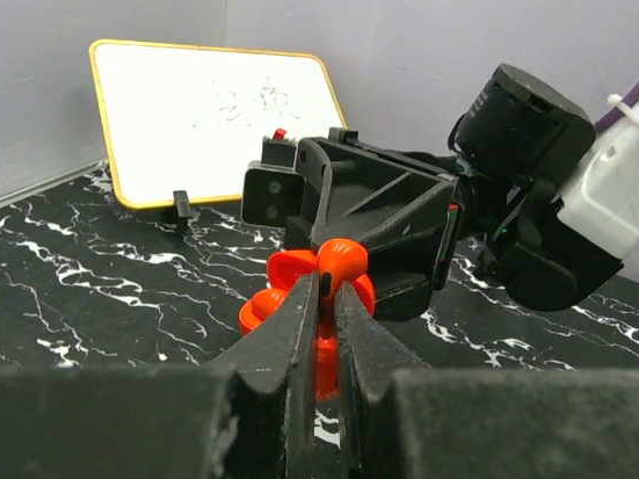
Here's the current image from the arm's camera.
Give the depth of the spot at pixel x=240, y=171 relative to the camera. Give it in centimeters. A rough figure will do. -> around 52 centimeters
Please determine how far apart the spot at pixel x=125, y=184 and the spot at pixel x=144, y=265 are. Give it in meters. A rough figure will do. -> around 0.09 meters
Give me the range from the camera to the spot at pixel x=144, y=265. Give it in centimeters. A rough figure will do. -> around 43 centimeters
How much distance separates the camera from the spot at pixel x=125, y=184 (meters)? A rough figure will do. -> around 0.46 meters
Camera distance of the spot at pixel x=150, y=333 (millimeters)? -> around 363 millimeters
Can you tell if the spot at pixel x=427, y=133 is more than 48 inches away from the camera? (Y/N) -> N
